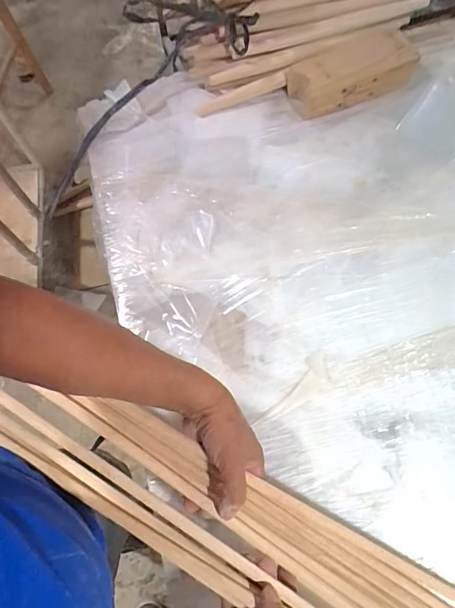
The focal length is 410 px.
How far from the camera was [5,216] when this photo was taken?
1.414m

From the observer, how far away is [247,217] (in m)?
0.654

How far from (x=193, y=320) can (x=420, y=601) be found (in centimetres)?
41.6

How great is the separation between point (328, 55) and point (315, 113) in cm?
10.5

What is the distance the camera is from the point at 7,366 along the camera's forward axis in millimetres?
352

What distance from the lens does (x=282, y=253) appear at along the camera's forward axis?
2.060 ft

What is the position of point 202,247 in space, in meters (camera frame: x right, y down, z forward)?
(-0.038, -0.087, 0.634)

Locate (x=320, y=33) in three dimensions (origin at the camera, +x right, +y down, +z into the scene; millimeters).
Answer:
(162, -469, 716)

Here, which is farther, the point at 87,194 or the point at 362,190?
the point at 87,194

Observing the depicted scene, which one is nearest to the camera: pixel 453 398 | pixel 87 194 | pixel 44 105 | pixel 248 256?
pixel 453 398

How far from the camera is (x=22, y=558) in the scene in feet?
0.826

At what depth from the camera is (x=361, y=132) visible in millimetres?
699

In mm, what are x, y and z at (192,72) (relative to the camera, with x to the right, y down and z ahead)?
(-63, -416, 742)

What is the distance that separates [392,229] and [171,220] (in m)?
0.343

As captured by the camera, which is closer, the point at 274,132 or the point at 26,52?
the point at 274,132

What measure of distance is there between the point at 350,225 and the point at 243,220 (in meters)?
0.165

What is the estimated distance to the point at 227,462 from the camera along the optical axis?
1.384ft

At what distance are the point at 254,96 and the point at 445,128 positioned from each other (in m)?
0.328

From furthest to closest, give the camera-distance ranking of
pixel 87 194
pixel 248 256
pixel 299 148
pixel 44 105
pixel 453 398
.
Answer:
pixel 44 105, pixel 87 194, pixel 299 148, pixel 248 256, pixel 453 398

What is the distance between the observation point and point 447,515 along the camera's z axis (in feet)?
1.628

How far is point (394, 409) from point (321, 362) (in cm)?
11.0

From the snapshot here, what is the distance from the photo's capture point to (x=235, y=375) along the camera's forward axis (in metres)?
0.569
